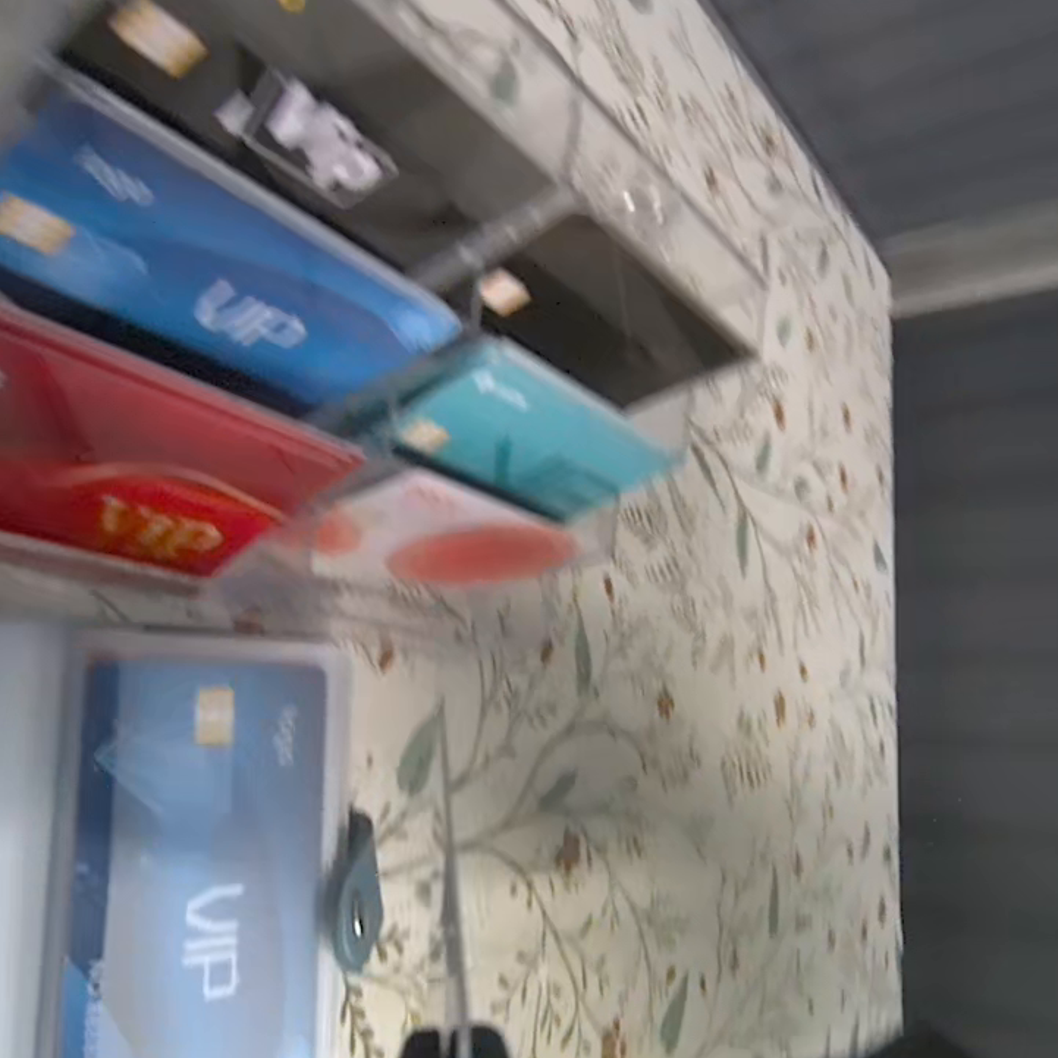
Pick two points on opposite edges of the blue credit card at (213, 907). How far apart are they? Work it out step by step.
True size ~ 5.4 cm
Opposite edges: (69, 900), (321, 913)
Apparent size = sqrt((321 - 69)**2 + (913 - 900)**2) = 252 px
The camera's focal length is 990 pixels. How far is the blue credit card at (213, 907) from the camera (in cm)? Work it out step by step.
Distance from the camera = focal length * true size / apparent size = 990 * 5.4 / 252 = 21.2 cm
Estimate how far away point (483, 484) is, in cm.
26.1
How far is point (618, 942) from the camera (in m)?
0.379
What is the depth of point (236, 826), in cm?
21.1
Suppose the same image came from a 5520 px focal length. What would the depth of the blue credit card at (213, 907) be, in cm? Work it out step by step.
Distance from the camera = focal length * true size / apparent size = 5520 * 5.4 / 252 = 118.3 cm
